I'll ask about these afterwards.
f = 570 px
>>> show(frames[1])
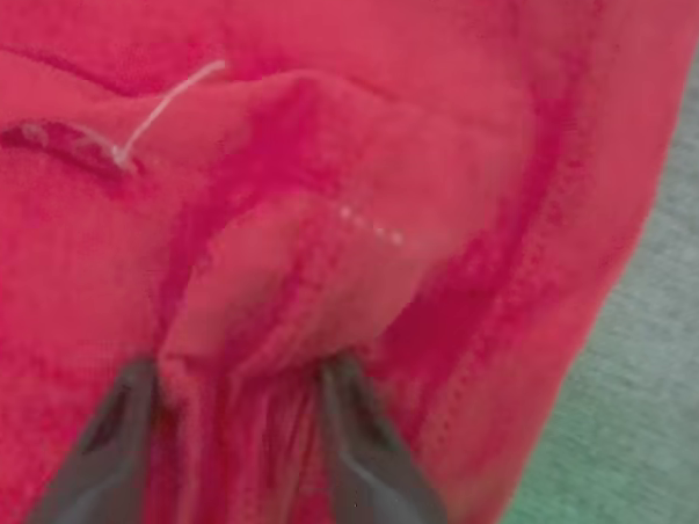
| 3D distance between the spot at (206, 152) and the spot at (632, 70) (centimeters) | 7.5 |
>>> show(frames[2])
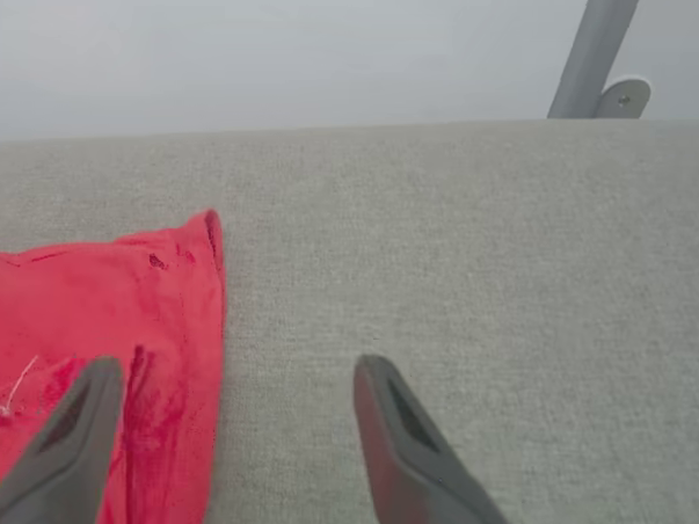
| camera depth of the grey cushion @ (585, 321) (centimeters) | 26.7 |
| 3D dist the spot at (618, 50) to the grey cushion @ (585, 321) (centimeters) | 43.9 |
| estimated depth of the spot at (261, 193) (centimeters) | 31.4 |
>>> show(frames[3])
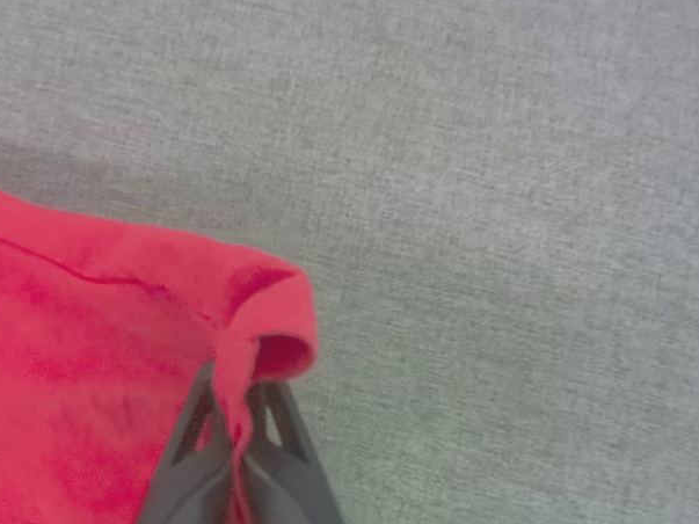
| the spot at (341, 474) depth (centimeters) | 16.3 |
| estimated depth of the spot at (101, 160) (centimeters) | 16.6 |
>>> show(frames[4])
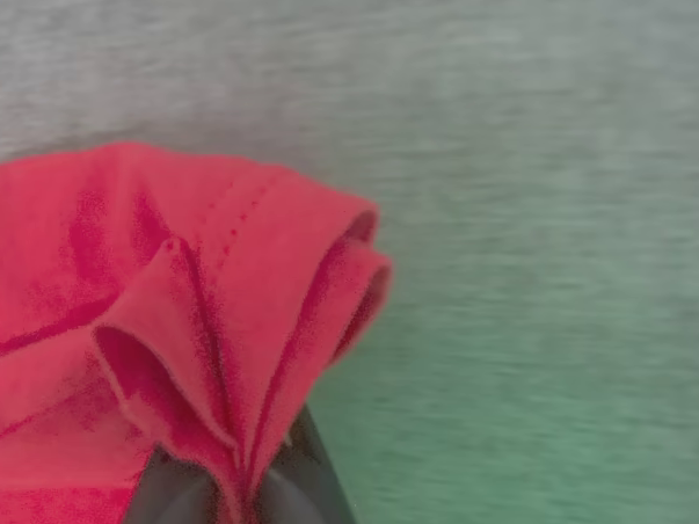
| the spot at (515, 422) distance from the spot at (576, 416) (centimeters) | 1.0 |
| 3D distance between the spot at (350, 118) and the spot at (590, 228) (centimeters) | 4.3 |
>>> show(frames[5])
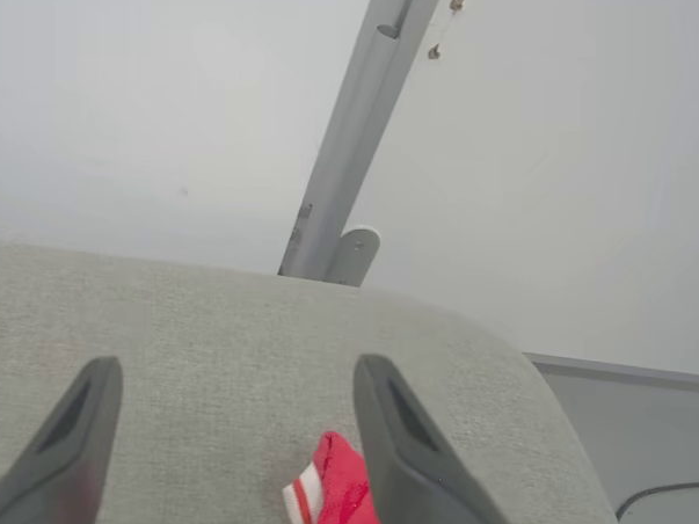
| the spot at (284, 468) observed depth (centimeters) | 27.3 |
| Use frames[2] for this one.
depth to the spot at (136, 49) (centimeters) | 47.7 |
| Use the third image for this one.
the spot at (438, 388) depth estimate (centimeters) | 17.2 |
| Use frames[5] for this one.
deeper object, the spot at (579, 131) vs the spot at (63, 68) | spot at (579, 131) |
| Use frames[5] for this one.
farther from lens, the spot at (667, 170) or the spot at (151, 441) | spot at (667, 170) |
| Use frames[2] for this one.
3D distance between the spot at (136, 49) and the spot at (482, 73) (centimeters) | 30.2 |
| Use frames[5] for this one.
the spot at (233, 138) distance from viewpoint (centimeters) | 47.5 |
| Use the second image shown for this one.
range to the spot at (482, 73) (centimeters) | 53.2 |
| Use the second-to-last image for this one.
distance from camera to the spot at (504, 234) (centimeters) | 10.3 |
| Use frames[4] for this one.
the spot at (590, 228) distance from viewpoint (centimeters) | 10.2 |
